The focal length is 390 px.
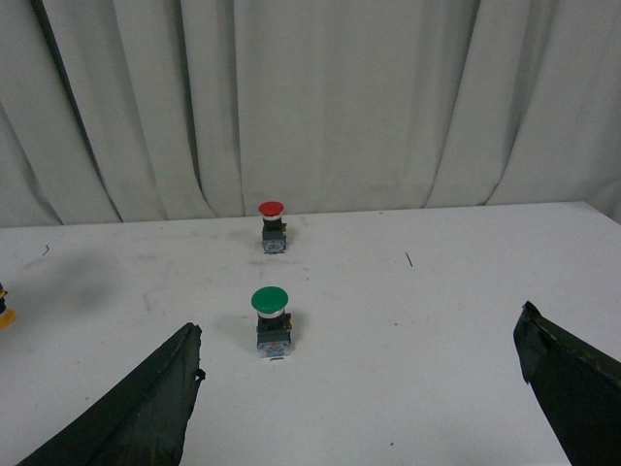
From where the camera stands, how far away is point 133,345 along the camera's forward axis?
0.450m

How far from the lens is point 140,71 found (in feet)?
1.774

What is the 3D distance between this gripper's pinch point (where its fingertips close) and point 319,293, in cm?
42.5

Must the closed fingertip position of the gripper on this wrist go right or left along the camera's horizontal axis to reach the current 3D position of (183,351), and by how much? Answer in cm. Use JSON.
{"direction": "left", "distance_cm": 3.9}

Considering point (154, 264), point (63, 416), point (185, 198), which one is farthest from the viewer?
point (185, 198)

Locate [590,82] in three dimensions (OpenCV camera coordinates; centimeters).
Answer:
(43.1, -24.0, 59.1)

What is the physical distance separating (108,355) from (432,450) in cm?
35.5

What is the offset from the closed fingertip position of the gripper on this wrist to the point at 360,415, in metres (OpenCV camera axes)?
(0.039, 0.145, 0.264)

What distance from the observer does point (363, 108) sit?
60.1 cm

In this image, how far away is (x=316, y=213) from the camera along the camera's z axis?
71.8 cm

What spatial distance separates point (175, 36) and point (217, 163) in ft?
0.632

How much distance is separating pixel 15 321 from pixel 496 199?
782 millimetres

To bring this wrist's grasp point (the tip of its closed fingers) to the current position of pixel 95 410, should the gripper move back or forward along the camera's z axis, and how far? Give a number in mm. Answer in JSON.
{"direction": "back", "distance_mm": 27}

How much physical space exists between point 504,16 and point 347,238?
388 mm

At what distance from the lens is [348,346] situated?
0.440 m

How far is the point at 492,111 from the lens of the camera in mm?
612

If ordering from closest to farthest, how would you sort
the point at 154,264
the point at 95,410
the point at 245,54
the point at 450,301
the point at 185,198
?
1. the point at 95,410
2. the point at 450,301
3. the point at 245,54
4. the point at 154,264
5. the point at 185,198

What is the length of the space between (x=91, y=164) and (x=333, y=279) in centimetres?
44.6

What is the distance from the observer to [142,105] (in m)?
0.568

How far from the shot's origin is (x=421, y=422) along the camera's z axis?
35.6 cm

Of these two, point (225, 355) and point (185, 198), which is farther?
point (185, 198)

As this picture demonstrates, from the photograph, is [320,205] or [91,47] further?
[320,205]

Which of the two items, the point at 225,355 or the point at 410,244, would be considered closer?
the point at 225,355

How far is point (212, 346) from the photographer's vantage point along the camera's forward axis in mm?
444

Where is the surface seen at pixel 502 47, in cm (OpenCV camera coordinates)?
(27.8, -27.7, 55.7)

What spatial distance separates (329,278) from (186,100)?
34.2 cm

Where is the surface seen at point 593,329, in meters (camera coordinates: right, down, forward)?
(0.335, 0.109, 0.454)
